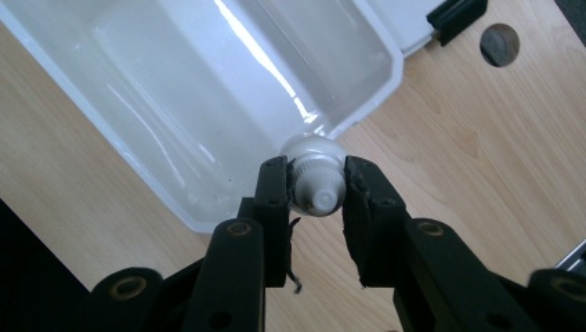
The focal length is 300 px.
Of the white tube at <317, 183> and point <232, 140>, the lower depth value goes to the white tube at <317, 183>.
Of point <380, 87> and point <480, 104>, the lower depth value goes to point <380, 87>.
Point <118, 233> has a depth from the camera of 304 millimetres.
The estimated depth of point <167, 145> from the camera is 303 millimetres.
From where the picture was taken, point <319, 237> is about 325 millimetres away.
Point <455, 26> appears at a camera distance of 313 millimetres.
